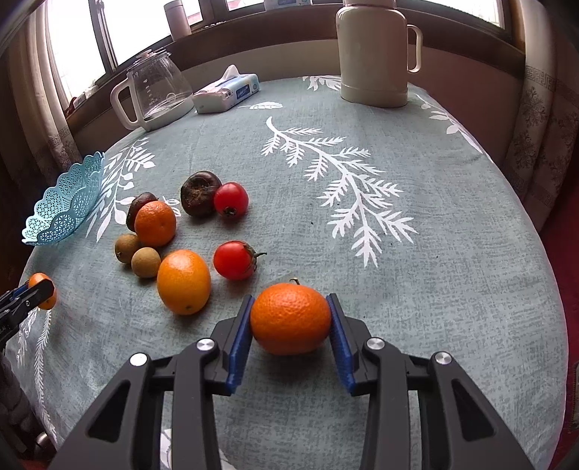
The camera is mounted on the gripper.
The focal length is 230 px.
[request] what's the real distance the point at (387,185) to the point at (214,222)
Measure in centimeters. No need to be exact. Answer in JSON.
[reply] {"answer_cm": 16}
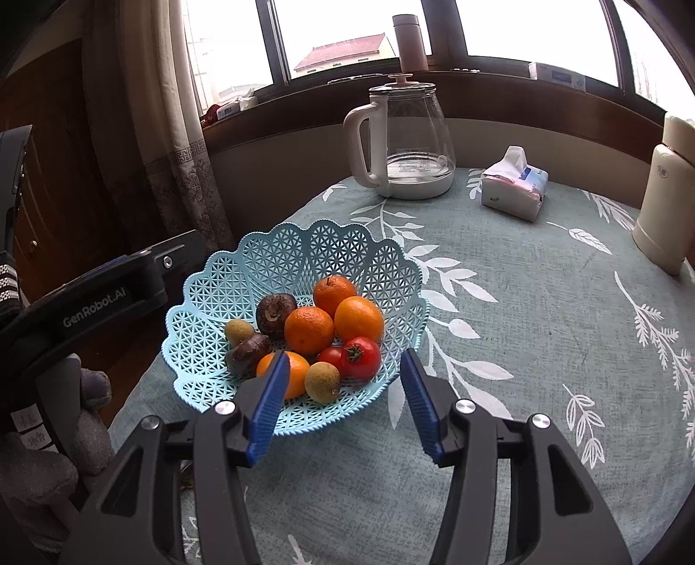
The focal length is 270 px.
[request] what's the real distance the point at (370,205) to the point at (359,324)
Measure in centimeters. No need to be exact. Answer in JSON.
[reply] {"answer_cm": 26}
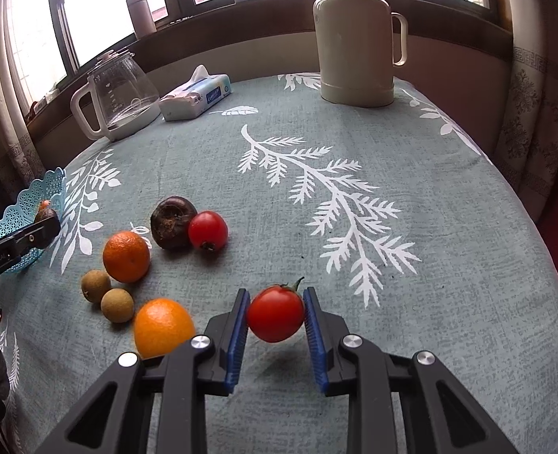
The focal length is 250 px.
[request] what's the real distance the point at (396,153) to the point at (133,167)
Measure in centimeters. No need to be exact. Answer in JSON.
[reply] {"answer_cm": 34}
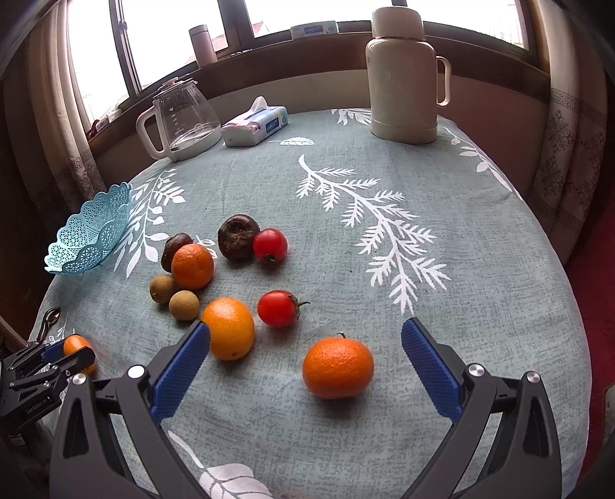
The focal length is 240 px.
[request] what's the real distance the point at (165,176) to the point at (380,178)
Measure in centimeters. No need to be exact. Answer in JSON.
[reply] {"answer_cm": 43}
